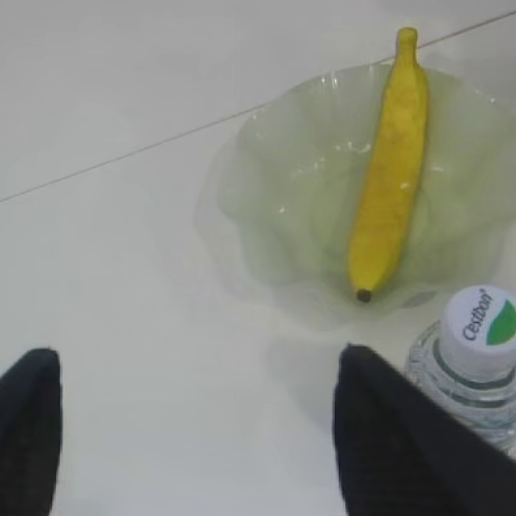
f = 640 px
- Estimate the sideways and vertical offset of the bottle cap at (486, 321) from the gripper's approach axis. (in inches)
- right by 4.6 in, then down by 2.2 in
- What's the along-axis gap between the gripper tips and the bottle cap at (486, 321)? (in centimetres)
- 12.7 cm
